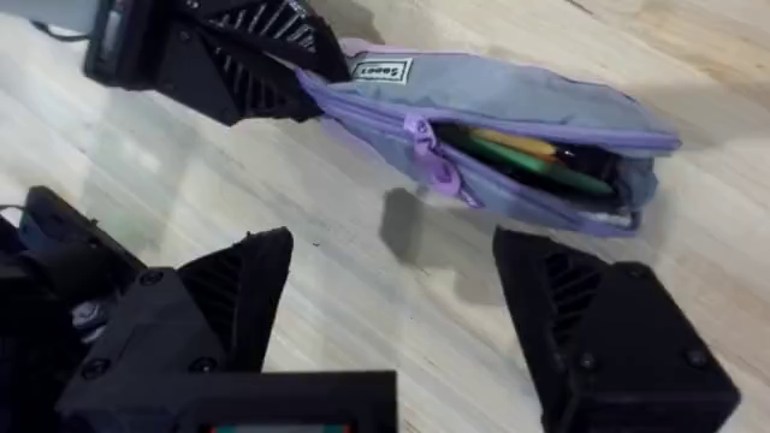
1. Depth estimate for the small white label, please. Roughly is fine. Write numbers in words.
twenty-six centimetres
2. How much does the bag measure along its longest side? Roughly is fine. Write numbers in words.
twenty centimetres
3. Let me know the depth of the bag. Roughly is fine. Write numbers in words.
twenty-four centimetres
